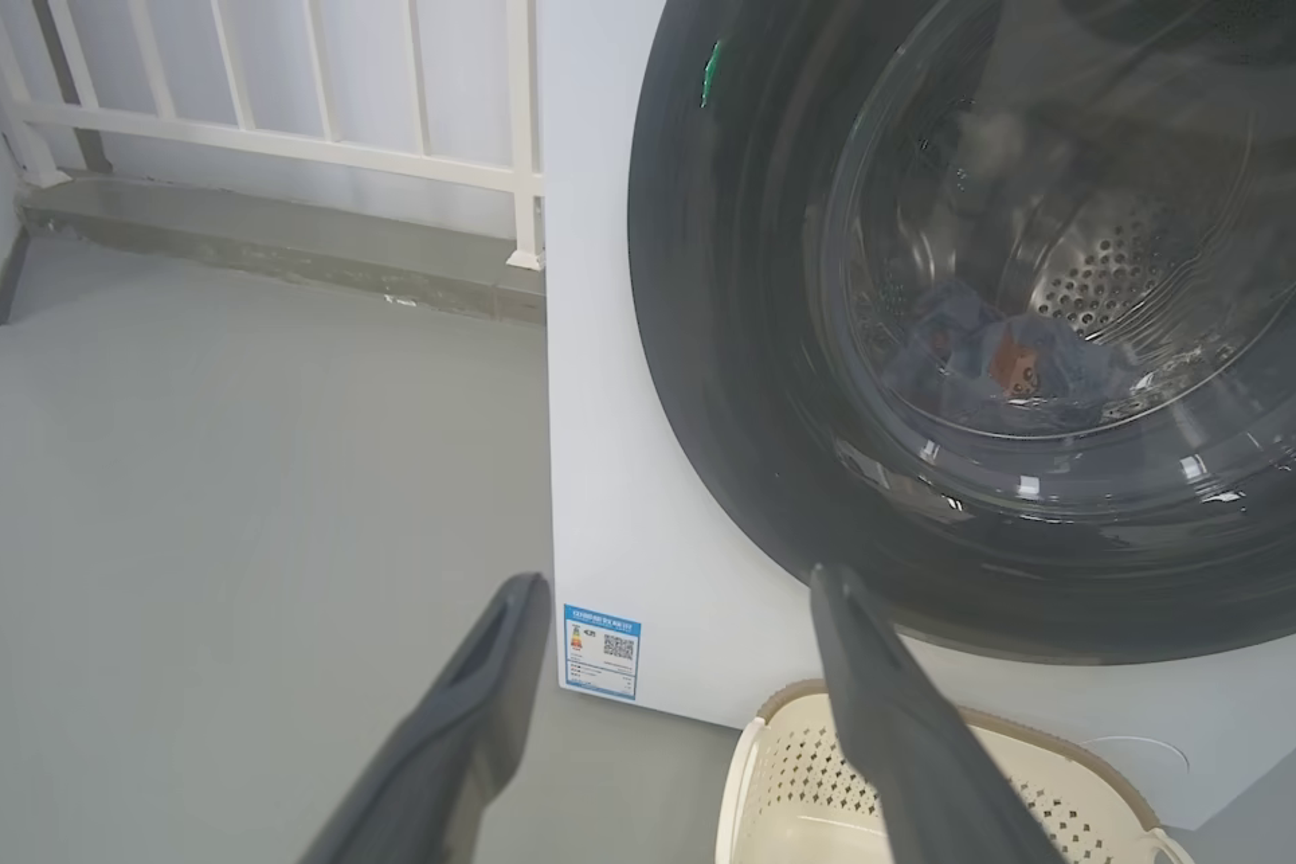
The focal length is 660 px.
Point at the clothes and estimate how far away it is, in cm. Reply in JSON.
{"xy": [1009, 370], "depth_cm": 46.1}
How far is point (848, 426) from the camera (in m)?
0.393
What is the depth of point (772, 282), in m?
0.345
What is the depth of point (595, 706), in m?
0.616
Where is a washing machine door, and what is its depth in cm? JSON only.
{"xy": [713, 337], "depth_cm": 34.5}
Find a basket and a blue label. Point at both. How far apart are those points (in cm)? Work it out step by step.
Basket: at (794, 793), depth ≈ 54.6 cm
Blue label: at (602, 651), depth ≈ 56.6 cm
Offset across the image ≈ 19.6 cm
Depth offset = 56.6 - 54.6 = 2.0 cm
Distance = √(offset across the image² + depth offset²) = √(19.6² + 2.0²) = 19.7 cm
